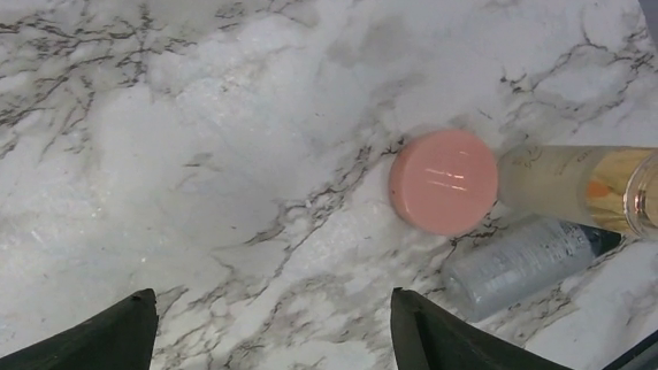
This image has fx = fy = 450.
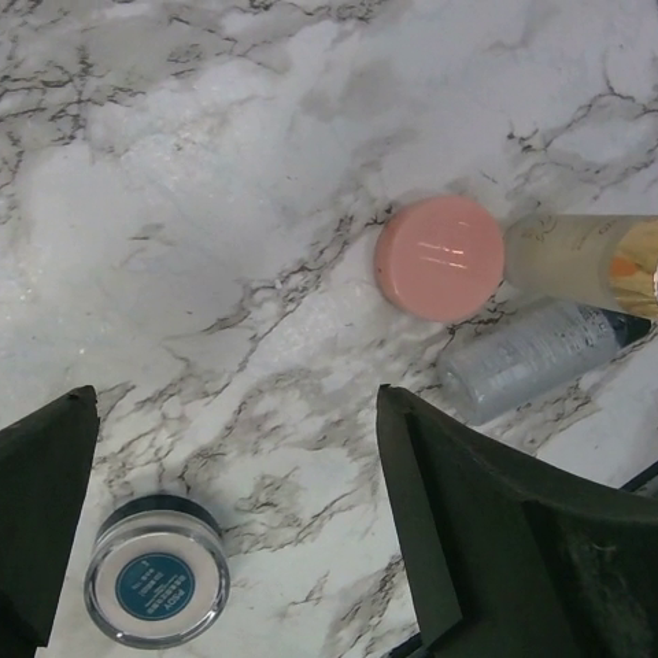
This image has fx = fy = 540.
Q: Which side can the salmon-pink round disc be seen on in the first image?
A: right
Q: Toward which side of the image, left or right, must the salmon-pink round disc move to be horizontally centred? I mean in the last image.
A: left
